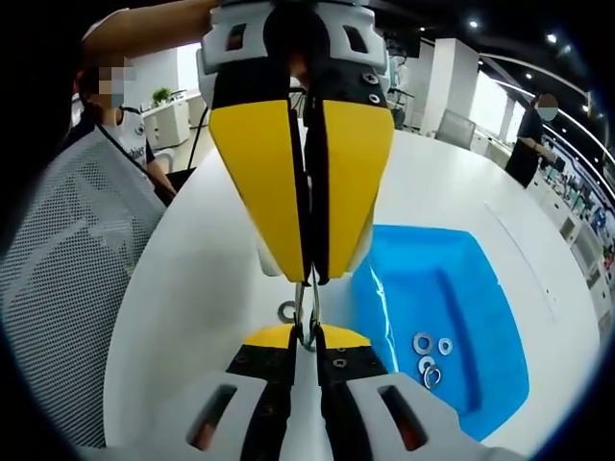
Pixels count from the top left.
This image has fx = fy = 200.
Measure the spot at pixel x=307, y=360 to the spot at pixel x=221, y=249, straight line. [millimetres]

About 131 millimetres apart.

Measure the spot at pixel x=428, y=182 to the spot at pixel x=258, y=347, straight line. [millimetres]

About 383 millimetres apart.

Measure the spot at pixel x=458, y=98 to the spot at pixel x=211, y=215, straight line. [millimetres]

About 4590 millimetres apart.

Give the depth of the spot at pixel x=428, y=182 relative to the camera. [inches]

I'd say 13.0 inches.

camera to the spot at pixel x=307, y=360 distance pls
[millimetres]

Roughly 122 millimetres.

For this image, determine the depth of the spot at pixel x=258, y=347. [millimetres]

Roughly 76 millimetres.

